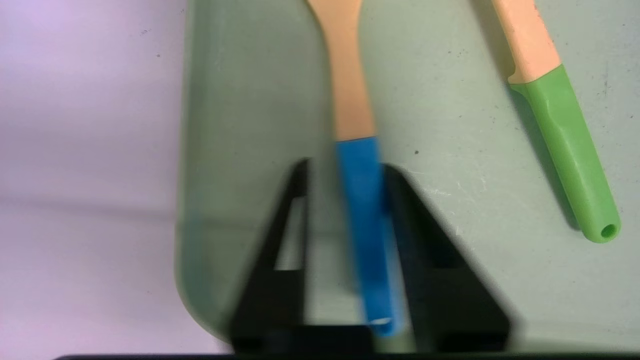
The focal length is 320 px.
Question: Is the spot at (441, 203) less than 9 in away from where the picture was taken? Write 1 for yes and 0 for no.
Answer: 1

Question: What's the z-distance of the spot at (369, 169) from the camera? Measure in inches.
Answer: 5.1 in

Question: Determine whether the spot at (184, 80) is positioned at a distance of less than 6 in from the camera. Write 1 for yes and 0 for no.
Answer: 1

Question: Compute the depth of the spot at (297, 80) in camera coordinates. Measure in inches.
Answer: 4.8 in

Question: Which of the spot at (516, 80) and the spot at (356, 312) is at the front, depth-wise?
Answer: the spot at (516, 80)

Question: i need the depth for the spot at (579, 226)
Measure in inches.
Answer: 5.4 in

